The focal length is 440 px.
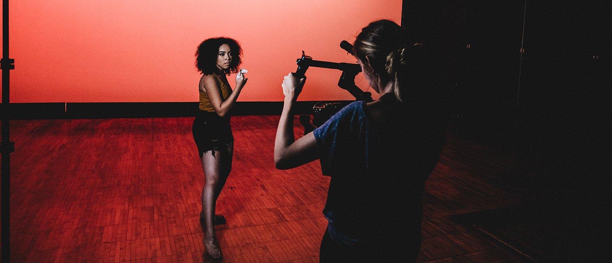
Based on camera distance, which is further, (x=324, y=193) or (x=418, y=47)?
(x=324, y=193)

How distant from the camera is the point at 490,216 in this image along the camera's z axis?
3.28 m

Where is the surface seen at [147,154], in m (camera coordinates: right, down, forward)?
(-1.81, 0.26, 4.97)

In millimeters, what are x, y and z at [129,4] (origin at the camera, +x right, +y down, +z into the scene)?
(-2867, -2060, 7070)

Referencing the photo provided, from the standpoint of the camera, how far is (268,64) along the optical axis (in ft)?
26.6

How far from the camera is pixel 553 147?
5824 millimetres

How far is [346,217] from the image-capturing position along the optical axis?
108 centimetres

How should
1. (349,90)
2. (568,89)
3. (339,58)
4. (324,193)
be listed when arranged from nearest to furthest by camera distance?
1. (349,90)
2. (324,193)
3. (568,89)
4. (339,58)

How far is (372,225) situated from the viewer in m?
1.07

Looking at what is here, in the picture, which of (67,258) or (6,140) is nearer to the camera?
(6,140)

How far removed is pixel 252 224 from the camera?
3033 mm

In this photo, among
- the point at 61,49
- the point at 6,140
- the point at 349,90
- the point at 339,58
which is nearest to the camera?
the point at 349,90

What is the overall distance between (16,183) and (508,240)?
3.92m

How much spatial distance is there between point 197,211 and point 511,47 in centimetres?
545

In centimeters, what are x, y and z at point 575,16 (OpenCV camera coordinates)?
(348, -149, 562)

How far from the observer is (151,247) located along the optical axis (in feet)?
8.57

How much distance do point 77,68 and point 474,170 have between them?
20.2ft

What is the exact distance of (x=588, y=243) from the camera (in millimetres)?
2971

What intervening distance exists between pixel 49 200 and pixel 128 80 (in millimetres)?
4319

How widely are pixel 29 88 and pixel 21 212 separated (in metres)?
4.64

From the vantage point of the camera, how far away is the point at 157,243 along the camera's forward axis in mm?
2670

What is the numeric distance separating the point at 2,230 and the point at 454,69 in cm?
682

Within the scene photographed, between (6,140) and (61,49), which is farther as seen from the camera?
(61,49)
